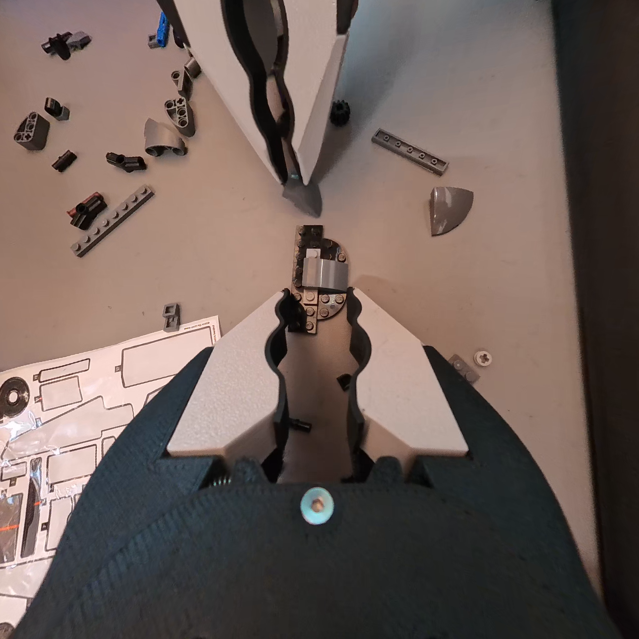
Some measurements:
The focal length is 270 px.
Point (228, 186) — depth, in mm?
The depth is 172 mm.

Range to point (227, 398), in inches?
Somewhere near 2.9 in.

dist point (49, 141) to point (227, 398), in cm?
My estimate is 25.4 cm.

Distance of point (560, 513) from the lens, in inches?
Close to 2.1 in.

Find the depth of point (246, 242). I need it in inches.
Approximately 6.5 in.

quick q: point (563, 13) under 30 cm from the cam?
yes

